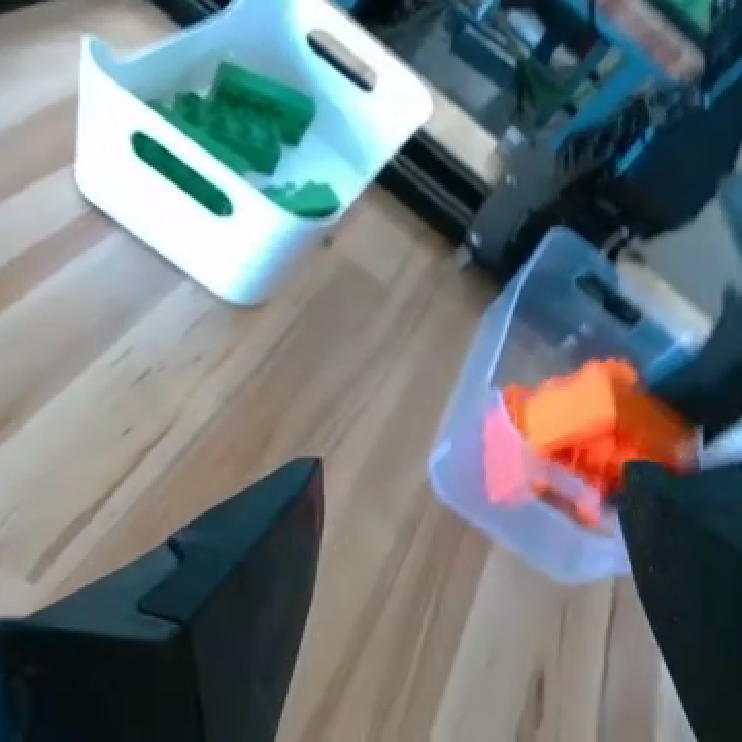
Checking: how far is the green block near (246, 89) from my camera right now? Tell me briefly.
About 426 millimetres.

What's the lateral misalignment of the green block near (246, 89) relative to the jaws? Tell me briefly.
It's 125 millimetres to the left.

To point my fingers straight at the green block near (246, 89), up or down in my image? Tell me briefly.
Up, in the camera frame.

